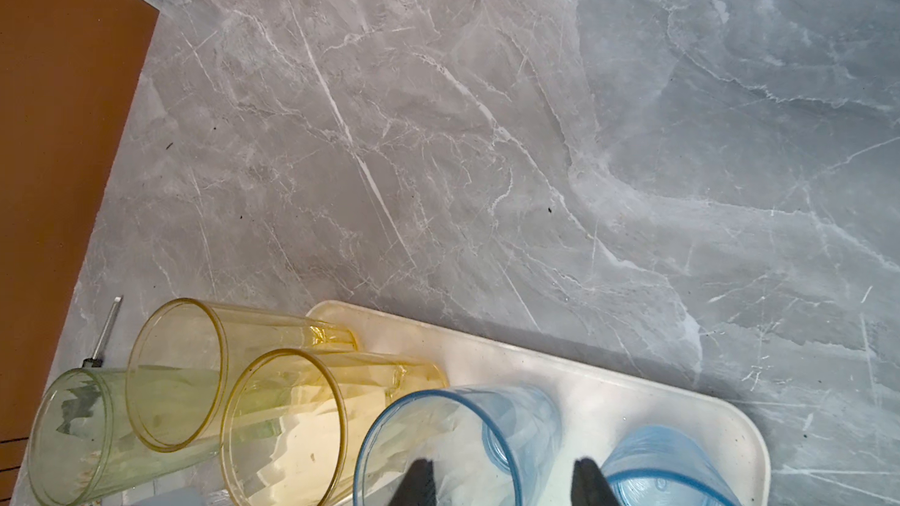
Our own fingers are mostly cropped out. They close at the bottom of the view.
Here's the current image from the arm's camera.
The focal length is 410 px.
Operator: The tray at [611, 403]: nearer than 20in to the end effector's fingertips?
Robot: Yes.
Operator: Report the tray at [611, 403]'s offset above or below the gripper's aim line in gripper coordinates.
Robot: 5.5in down.
